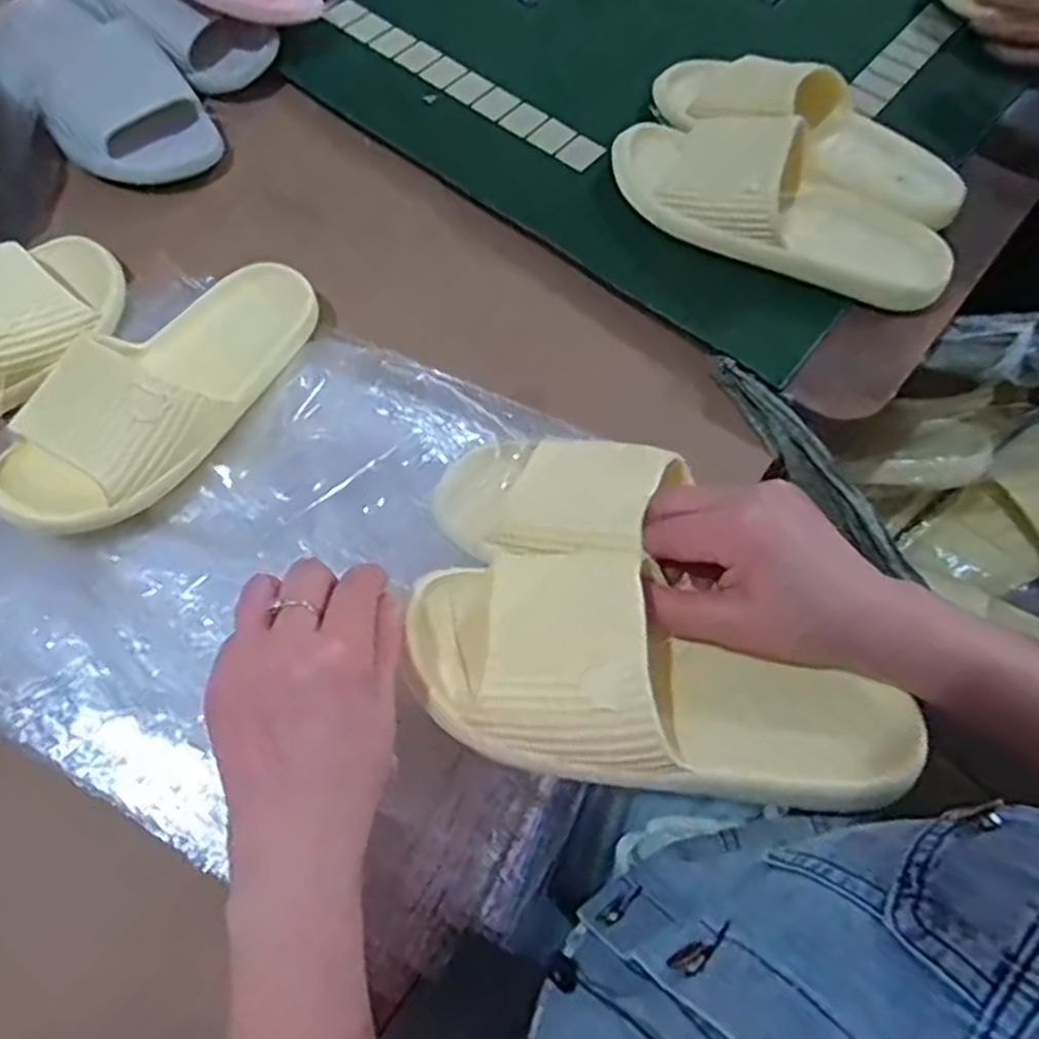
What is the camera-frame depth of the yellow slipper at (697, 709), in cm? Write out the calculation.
Opposite edges: (407, 645), (923, 716)
Real size parallel to the image plane ≈ 25.2 cm
Apparent size = √((923 − 407)² + (716 − 645)²) = 521 px
Focal length ≈ 780 px
Depth = focal length × real size ÷ apparent size = 780 × 25.2 ÷ 521 = 37.7 cm
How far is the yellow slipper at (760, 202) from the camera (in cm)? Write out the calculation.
Opposite edges: (614, 139), (952, 256)
Real size parallel to the image plane ≈ 27.8 cm
Apparent size = √((952 − 614)² + (256 − 139)²) = 358 px
Depth = focal length × real size ÷ apparent size = 780 × 27.8 ÷ 358 = 60.6 cm
